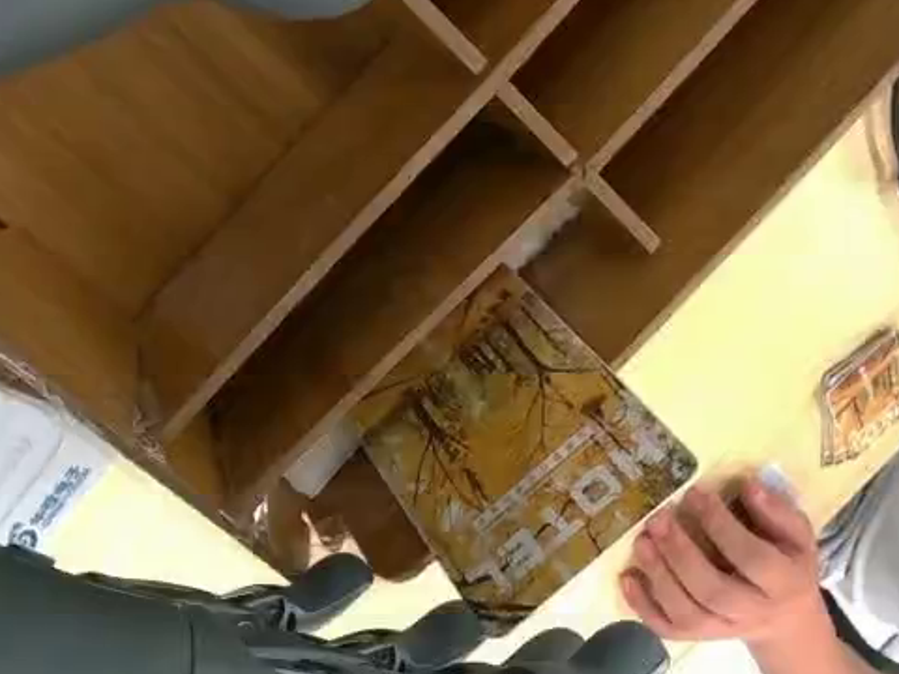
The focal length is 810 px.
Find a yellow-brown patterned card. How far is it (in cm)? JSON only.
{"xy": [527, 457], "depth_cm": 18.5}
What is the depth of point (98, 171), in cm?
20.9
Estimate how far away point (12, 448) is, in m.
0.240
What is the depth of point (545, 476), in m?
0.181
